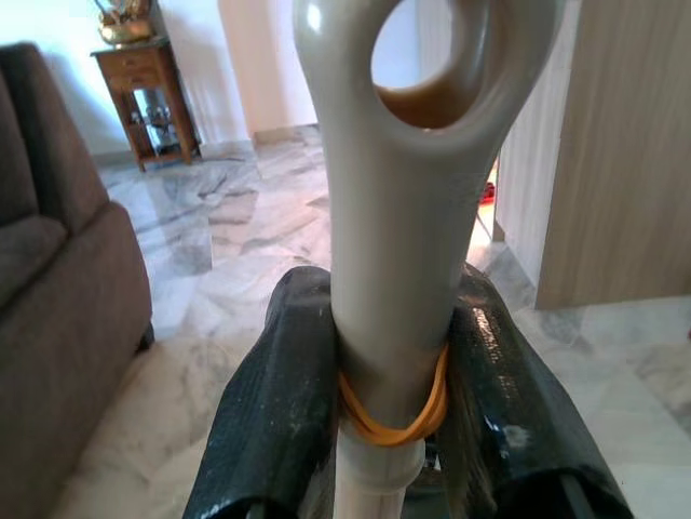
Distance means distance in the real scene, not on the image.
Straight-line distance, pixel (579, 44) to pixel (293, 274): 1032 millimeters.
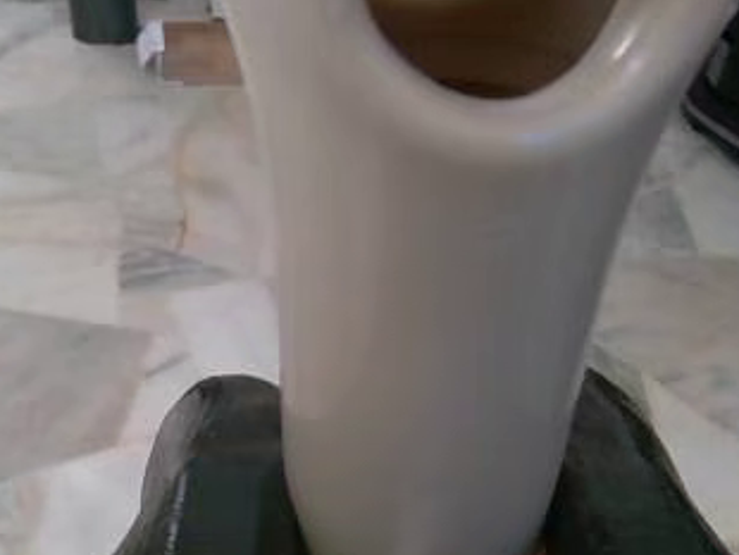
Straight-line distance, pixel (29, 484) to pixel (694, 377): 808 millimeters.
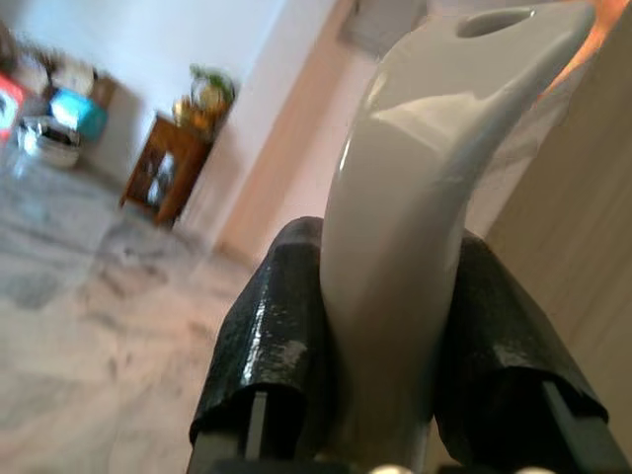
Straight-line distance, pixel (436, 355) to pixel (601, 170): 925 millimeters.
